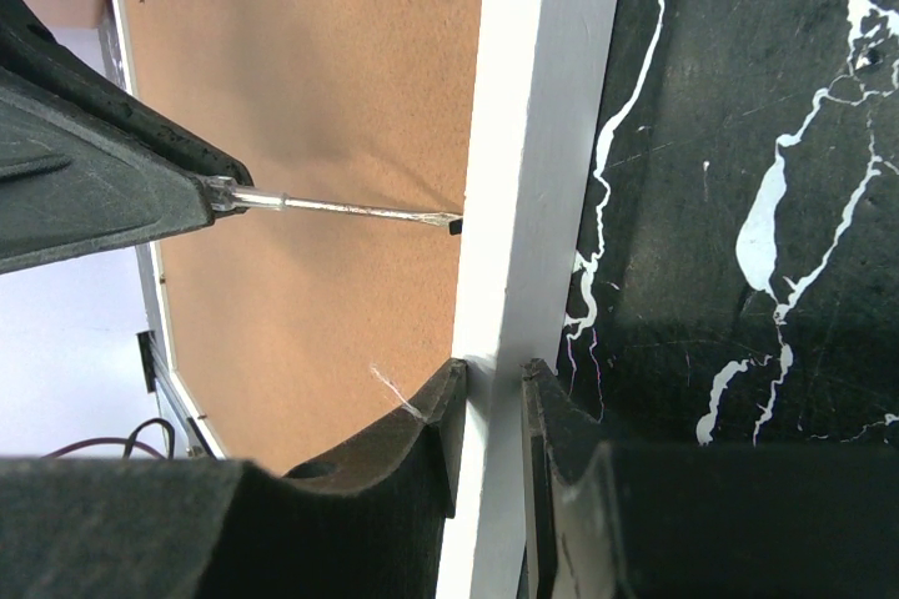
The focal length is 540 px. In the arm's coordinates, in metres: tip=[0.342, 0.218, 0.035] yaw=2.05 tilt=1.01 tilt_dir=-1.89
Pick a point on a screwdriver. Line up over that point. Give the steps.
Screwdriver: pixel (245, 196)
Going straight down, the gripper lands at: (492, 369)
Offset right in the picture ≈ -0.057 m
Offset up in the picture ≈ 0.047 m
Picture right, in the arm's axes = (cos(yaw), sin(yaw)) = (cos(2.05), sin(2.05)) = (-0.461, 0.887)
Picture up, in the arm's axes = (-sin(yaw), cos(yaw)) = (-0.887, -0.461)
Move = offset right × picture right + offset up × picture up = -0.057 × (-0.461, 0.887) + 0.047 × (-0.887, -0.461) = (-0.015, -0.072) m
Target = tip + move = (0.342, 0.218) + (-0.015, -0.072) = (0.327, 0.146) m
Distance to move = √((-0.015)² + (-0.072)²) = 0.074 m
Lined up already (within 0.02 m)? 0.074 ≥ 0.02, so no
